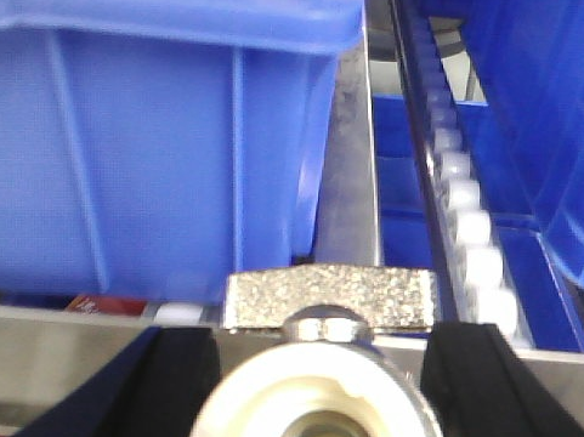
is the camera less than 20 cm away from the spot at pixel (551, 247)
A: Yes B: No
B

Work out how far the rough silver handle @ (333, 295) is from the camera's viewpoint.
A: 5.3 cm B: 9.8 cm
B

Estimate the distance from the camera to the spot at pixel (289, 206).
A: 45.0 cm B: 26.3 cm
B

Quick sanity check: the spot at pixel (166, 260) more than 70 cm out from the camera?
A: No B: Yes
A

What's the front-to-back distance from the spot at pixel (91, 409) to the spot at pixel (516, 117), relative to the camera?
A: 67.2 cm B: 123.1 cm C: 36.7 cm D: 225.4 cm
C

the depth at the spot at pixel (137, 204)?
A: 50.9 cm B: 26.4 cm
B

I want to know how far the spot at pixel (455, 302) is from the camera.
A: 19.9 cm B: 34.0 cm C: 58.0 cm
B

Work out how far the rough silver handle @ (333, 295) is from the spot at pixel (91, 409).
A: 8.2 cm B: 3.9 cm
B

